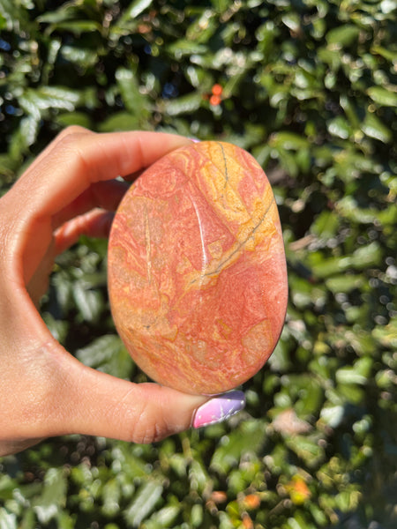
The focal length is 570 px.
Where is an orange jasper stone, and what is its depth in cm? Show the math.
Location: (198, 268)
Edge pixels: (197, 393), (200, 143)
Size in pixels = √((200 - 197)² + (393 - 143)²) = 250 px
Actual size ≈ 8.4 cm
Depth = focal length × actual size / size in pixels = 570 × 8.4 / 250 = 19.2 cm
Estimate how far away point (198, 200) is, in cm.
18.9
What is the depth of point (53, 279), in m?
0.272
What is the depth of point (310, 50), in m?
0.264
